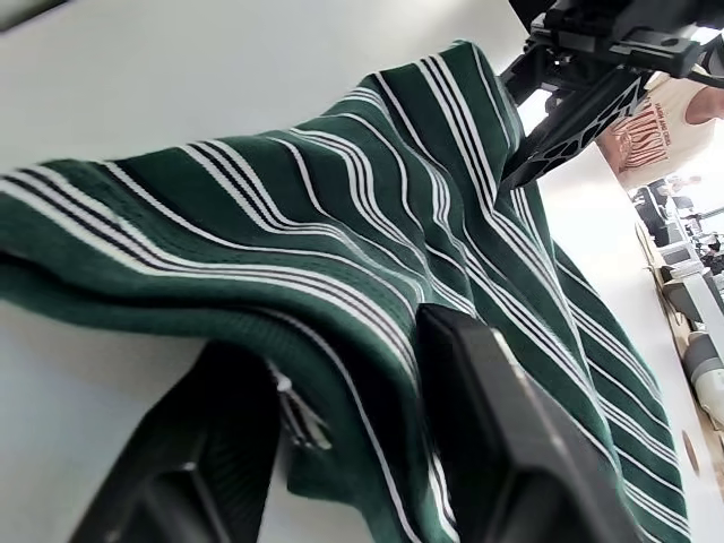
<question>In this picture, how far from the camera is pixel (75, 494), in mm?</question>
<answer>66 millimetres</answer>
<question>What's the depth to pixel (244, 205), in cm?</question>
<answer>8.6 centimetres</answer>
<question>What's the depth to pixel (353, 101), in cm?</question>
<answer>13.6 centimetres</answer>
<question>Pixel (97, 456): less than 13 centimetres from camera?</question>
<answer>yep</answer>
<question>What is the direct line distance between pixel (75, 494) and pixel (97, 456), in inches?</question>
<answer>0.3 inches</answer>
